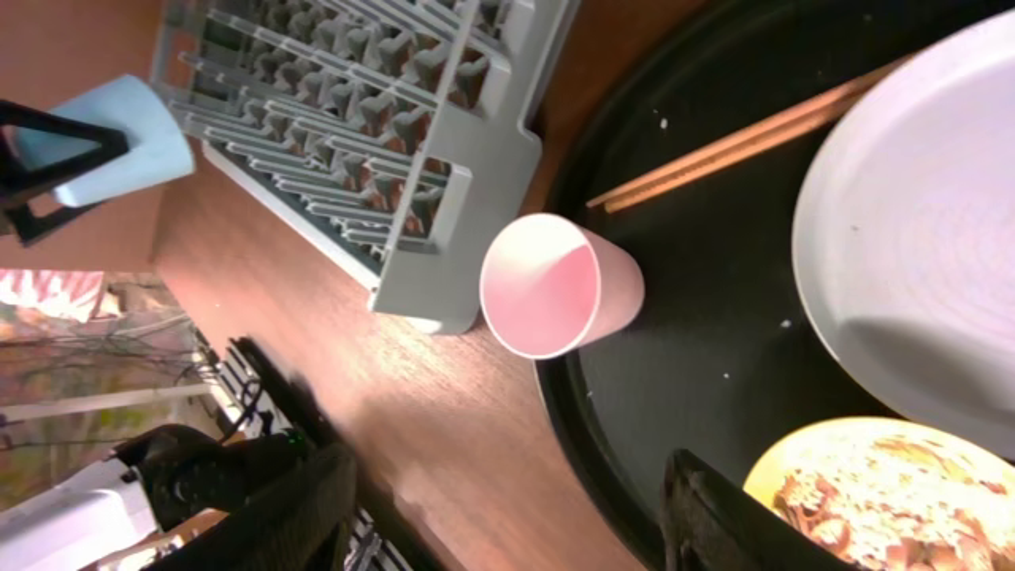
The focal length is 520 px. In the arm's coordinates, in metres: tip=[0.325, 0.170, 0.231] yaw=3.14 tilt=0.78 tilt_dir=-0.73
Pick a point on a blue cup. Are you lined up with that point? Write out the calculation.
Blue cup: pixel (156, 146)
Going straight down, the gripper lands at: (758, 367)
Error right in the picture ≈ -0.355 m
Error up in the picture ≈ 0.148 m
Picture right, in the arm's axes = (cos(yaw), sin(yaw)) = (cos(3.14), sin(3.14)) = (-1.000, 0.002)
Picture up, in the arm's axes = (-sin(yaw), cos(yaw)) = (-0.002, -1.000)
Move = error right × picture right + error up × picture up = -0.355 × (-1.000, 0.002) + 0.148 × (-0.002, -1.000) = (0.355, -0.149) m
Goal = tip + move = (0.325, 0.170) + (0.355, -0.149) = (0.680, 0.021) m
Length of the move = √(0.355² + (-0.149)²) = 0.385 m
Lined up (within 0.02 m)? 0.385 ≥ 0.02, so no
